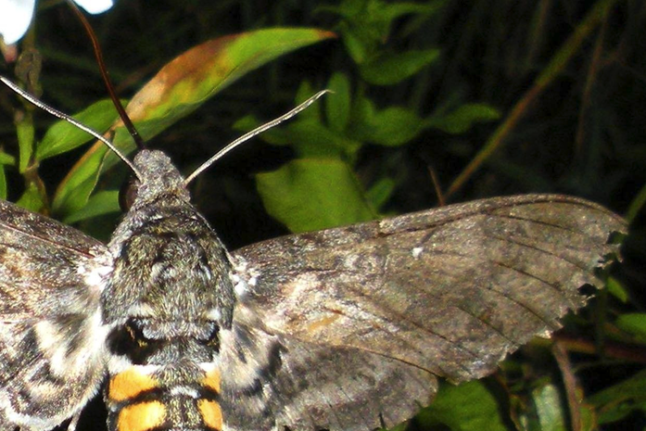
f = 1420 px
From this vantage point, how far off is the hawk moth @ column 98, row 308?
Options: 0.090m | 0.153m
0.153m
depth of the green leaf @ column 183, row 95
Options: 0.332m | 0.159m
0.159m
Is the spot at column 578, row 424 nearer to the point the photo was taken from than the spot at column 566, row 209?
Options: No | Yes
No
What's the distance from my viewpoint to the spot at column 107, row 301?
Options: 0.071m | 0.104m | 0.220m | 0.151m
0.151m
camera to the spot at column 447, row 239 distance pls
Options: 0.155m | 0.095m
0.155m
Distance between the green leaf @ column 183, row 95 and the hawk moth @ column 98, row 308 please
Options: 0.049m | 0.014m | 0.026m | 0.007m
0.026m
